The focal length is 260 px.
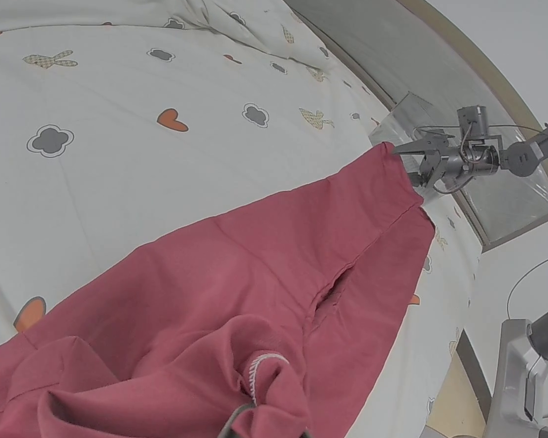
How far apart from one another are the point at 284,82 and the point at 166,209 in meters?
0.44

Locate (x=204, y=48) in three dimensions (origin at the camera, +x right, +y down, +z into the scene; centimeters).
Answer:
(-12.7, -33.6, 45.6)

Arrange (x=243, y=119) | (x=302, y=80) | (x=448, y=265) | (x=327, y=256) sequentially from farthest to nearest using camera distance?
1. (x=302, y=80)
2. (x=448, y=265)
3. (x=243, y=119)
4. (x=327, y=256)

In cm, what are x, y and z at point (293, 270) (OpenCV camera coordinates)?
(1.8, 4.7, 23.3)

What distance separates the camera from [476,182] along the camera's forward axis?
2.671 feet

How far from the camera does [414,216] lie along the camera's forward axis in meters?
0.42

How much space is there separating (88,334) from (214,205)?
6.70 inches

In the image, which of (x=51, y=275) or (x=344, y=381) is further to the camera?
(x=344, y=381)

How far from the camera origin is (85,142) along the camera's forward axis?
22.4 cm

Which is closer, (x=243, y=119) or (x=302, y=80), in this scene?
(x=243, y=119)

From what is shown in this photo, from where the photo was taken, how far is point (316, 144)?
1.458 feet

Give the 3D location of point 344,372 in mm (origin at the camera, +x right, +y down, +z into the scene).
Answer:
(70, 143, 211)

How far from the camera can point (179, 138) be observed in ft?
0.95

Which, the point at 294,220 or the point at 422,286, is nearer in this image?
the point at 294,220

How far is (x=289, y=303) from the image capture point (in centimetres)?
21.0

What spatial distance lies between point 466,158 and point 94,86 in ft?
1.91

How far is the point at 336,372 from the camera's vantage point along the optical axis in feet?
0.68

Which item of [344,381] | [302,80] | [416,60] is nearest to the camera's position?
[344,381]

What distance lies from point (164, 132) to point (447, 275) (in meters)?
0.58

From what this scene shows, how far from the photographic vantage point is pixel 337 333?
0.23 metres

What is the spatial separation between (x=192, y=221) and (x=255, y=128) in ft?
0.65

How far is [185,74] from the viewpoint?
0.37 meters

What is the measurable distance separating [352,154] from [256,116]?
0.688 ft
